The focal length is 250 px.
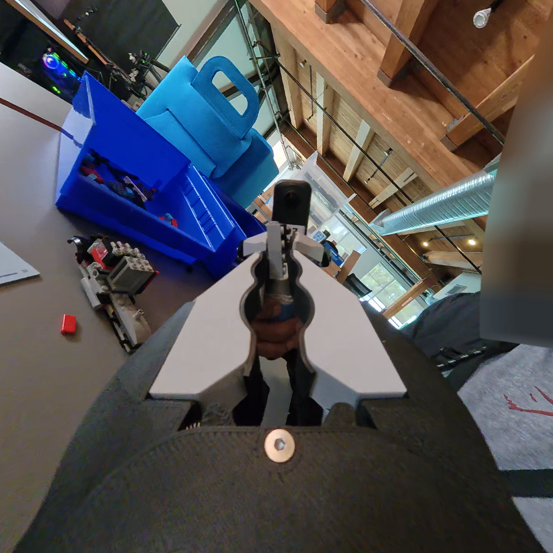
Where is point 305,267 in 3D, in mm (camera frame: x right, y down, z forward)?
(14, -4, 115)

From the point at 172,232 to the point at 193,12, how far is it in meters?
5.393

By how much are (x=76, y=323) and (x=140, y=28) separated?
495.7cm

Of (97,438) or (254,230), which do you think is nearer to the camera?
(97,438)

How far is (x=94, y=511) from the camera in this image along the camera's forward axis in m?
0.042

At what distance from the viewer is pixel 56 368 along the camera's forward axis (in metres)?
0.163

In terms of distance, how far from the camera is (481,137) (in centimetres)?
316.7

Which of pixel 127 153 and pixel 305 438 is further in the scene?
pixel 127 153

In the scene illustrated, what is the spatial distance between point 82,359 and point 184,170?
0.486 meters

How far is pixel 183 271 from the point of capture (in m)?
0.395

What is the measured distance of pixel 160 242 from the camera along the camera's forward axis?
0.351m

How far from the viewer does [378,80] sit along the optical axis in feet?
11.064

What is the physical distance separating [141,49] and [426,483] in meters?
5.240

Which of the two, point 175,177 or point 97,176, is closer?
point 97,176

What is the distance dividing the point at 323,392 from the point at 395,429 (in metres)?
0.019

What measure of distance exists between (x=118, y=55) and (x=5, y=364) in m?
4.913

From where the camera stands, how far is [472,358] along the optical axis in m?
0.267

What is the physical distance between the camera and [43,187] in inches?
11.15

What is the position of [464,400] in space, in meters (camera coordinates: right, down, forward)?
(0.192, 0.126, 0.248)

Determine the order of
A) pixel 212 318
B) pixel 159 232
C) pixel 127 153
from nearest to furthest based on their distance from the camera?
pixel 212 318, pixel 159 232, pixel 127 153

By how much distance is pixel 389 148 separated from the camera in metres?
4.580

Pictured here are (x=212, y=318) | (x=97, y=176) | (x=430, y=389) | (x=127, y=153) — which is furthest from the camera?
(x=127, y=153)

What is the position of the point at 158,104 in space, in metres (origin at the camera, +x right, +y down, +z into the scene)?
(-0.295, -0.433, 0.628)
